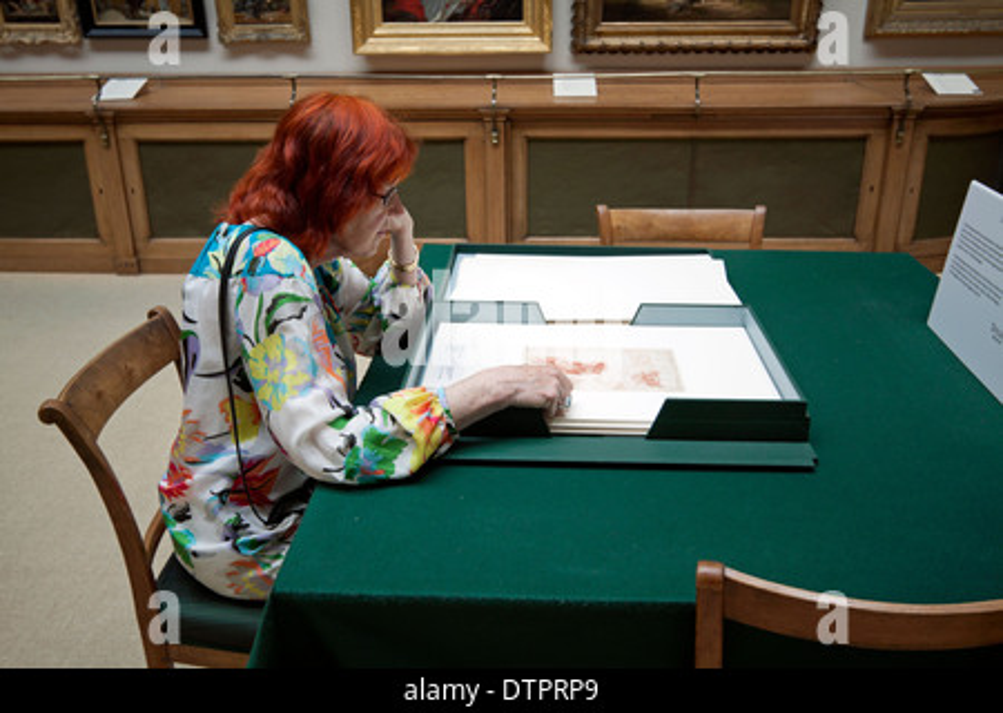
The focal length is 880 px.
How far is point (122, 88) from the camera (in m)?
4.891
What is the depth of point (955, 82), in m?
4.723
